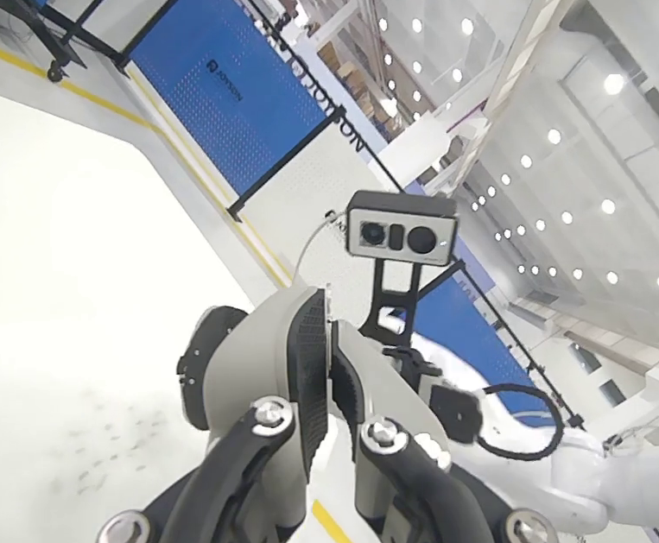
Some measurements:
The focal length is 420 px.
- Depth check: is the spot at x=56, y=250 in front of the blue screens at pixel x=235, y=100 from the camera's point of view? (Y/N)
- Y
- Is it the spot at x=112, y=110 or the spot at x=400, y=202 that's farther from the camera? Tell me briefly.
- The spot at x=112, y=110 is further away.
- I'd like the distance from the camera to the spot at x=194, y=460. Roughly is fine. Tell me briefly.
- It's roughly 14 inches from the lens.
- Please tell me the depth of the spot at x=103, y=348 as seen from the camera. Roughly is fine. Tell me briefly.
- Maybe 14 inches.
- Compute the norm of the vector from the spot at x=194, y=460 to the blue screens at pixel x=235, y=100. Roughly is fine. Tell me briefly.
- My estimate is 137 inches.
- Checking: how far is the spot at x=203, y=68 from my camera right now? Roughly is fine. Tell me briefly.
- 136 inches from the camera.
